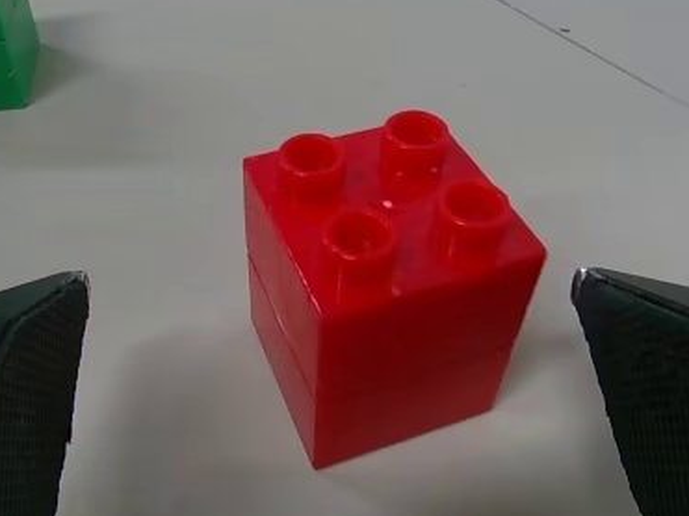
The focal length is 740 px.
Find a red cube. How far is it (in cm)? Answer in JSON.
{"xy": [394, 266], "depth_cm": 8.8}
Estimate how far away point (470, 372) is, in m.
0.102
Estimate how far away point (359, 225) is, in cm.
8.9
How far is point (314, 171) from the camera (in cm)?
9.3
